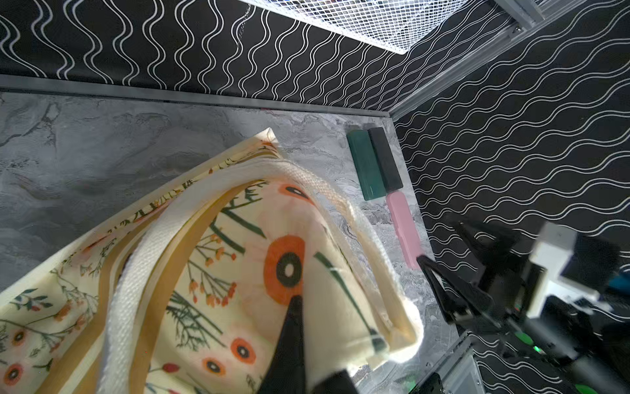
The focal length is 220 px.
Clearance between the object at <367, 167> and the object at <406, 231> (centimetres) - 2.5 cm
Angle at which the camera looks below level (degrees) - 54°
